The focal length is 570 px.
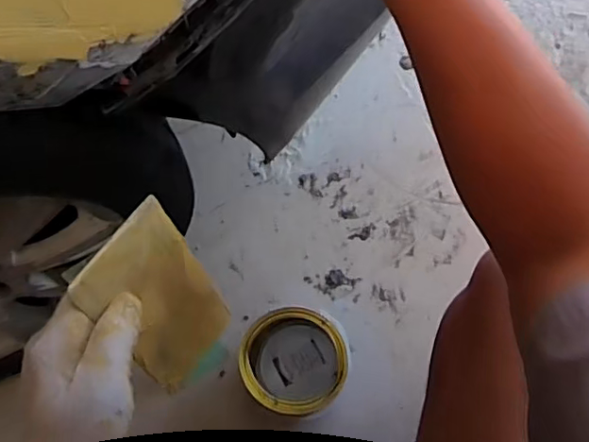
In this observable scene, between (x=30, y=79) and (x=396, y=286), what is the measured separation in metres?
0.74

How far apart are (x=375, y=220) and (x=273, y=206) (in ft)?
0.62

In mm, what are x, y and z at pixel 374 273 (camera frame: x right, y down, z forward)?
(142, 93, 1011)

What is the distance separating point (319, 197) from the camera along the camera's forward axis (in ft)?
3.48

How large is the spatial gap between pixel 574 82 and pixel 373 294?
1.928ft

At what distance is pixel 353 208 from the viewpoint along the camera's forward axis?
1052 mm

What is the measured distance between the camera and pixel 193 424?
2.814 ft

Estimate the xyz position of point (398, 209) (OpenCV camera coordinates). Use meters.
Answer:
(0.193, -0.022, 1.050)

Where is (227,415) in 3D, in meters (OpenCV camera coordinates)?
(-0.107, 0.307, 0.897)

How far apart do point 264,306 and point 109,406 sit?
0.66 metres

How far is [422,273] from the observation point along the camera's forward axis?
101.1cm

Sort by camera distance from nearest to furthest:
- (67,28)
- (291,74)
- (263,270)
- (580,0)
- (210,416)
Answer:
(67,28) < (291,74) < (210,416) < (263,270) < (580,0)

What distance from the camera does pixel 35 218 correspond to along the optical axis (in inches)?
23.94

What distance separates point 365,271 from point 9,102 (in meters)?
0.72

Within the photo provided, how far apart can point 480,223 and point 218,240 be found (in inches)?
27.29

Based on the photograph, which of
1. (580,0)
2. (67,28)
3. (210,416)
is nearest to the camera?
(67,28)

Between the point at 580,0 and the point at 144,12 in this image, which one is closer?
the point at 144,12

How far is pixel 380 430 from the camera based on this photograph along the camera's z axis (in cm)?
92.8

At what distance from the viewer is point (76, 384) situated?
354 millimetres

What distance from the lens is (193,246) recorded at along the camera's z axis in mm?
1038

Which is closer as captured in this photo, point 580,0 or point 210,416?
point 210,416

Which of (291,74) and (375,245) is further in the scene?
(375,245)

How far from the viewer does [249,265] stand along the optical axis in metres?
1.03
